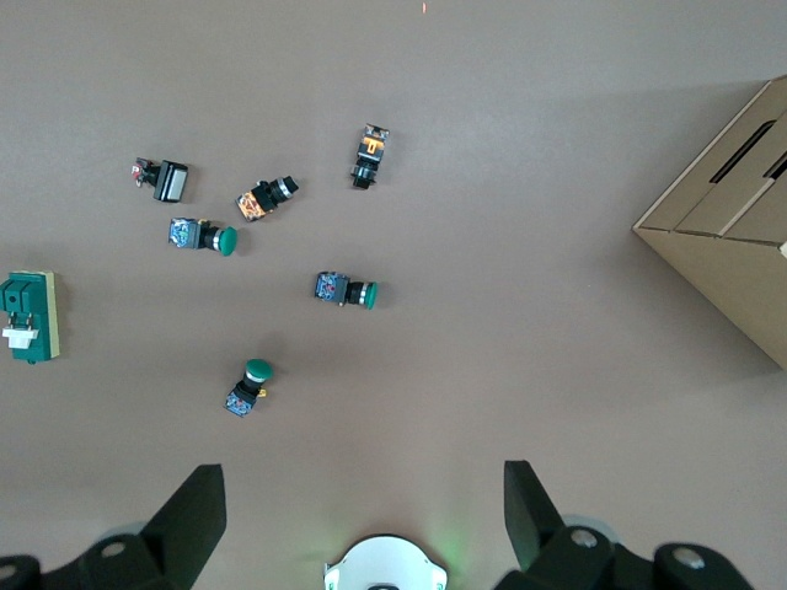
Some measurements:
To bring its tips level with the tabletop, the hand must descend 49 centimetres.
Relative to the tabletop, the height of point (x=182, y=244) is 3 centimetres.
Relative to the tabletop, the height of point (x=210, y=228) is 2 centimetres.
